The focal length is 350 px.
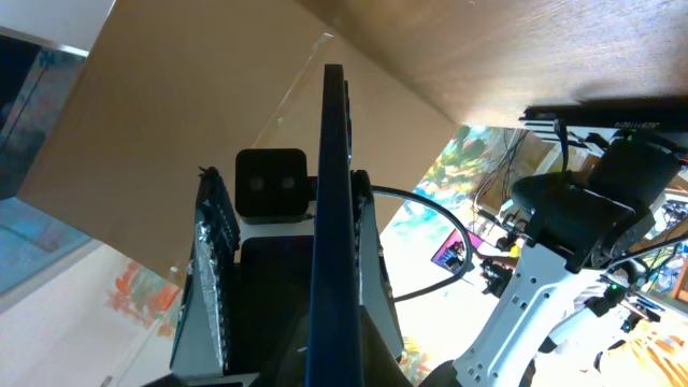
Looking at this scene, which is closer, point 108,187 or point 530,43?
point 530,43

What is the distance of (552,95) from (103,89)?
2.733 feet

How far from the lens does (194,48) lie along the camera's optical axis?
2.398 ft

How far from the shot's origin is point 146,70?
2.405 feet

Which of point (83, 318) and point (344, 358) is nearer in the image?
point (344, 358)

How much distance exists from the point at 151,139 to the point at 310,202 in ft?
2.291

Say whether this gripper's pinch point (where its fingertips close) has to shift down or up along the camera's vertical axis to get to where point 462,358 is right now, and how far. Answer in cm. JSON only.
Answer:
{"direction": "down", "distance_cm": 17.1}

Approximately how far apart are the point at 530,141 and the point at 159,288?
2425mm

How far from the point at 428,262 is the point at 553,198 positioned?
210.2 cm

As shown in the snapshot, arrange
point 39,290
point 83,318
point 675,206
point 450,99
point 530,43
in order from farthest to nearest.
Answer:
point 83,318 → point 675,206 → point 39,290 → point 450,99 → point 530,43

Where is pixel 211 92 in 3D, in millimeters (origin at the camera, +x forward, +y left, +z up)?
(755, 281, 216)

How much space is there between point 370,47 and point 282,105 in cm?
22.8

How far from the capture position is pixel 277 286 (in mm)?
168

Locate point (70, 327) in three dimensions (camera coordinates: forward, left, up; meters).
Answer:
(1.977, 1.547, -0.771)

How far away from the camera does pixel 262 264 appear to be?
0.568ft

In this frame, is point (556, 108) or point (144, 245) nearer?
point (556, 108)

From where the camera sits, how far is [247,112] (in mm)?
772

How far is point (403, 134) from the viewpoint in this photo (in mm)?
828

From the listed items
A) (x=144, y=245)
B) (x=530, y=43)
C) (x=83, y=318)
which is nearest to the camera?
(x=530, y=43)

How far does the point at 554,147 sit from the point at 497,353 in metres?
1.900

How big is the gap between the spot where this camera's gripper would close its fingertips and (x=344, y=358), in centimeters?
3.4

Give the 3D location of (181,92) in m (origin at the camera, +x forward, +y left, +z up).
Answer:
(0.749, 0.344, 0.215)

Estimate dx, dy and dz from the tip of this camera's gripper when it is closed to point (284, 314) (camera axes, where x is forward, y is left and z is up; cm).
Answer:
(6.5, 2.6, -2.1)

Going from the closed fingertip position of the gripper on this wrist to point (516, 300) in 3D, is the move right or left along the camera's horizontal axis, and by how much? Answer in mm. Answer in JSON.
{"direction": "right", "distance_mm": 197}

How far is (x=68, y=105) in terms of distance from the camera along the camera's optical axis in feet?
2.422

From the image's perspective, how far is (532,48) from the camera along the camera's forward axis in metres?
0.382

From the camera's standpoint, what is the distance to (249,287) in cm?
16.6
